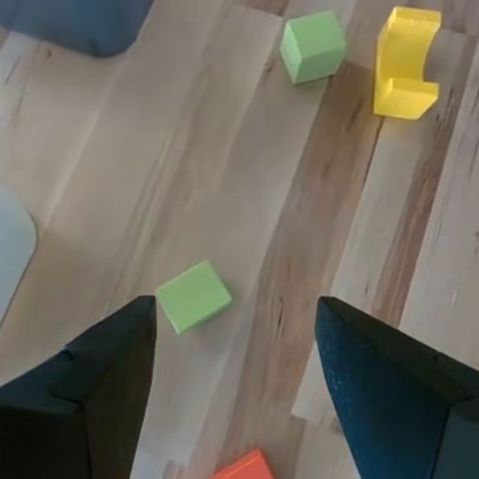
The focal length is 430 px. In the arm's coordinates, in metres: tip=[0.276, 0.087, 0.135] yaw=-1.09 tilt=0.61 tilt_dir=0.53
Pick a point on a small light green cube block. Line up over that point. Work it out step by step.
Small light green cube block: pixel (193, 297)
Where the gripper would land: (230, 340)
Offset right in the image: about -0.021 m
Offset up in the image: about 0.023 m
Image right, in the arm's axes = (cos(yaw), sin(yaw)) = (cos(-1.09), sin(-1.09)) = (0.462, -0.887)
Image up, in the arm's axes = (-sin(yaw), cos(yaw)) = (0.887, 0.462)
Move = offset right * image right + offset up * image up = -0.021 * (0.462, -0.887) + 0.023 * (0.887, 0.462) = (0.011, 0.029) m
Target = tip + move = (0.276, 0.087) + (0.011, 0.029) = (0.287, 0.116) m
Distance to move = sqrt(0.011^2 + 0.029^2) = 0.031 m
Lined up to begin with (within 0.02 m)? 0.031 >= 0.02, so no
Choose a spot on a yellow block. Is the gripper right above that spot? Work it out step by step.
Yellow block: pixel (406, 95)
Where the gripper would land: (230, 340)
Offset right in the image: about 0.110 m
Offset up in the image: about 0.146 m
Image right, in the arm's axes = (cos(yaw), sin(yaw)) = (cos(-1.09), sin(-1.09)) = (0.462, -0.887)
Image up, in the arm's axes = (-sin(yaw), cos(yaw)) = (0.887, 0.462)
Move = offset right * image right + offset up * image up = 0.110 * (0.462, -0.887) + 0.146 * (0.887, 0.462) = (0.180, -0.030) m
Target = tip + move = (0.276, 0.087) + (0.180, -0.030) = (0.456, 0.057) m
Distance to move = sqrt(0.180^2 + (-0.030)^2) = 0.182 m
Lined up (within 0.02 m)? 0.182 >= 0.02, so no
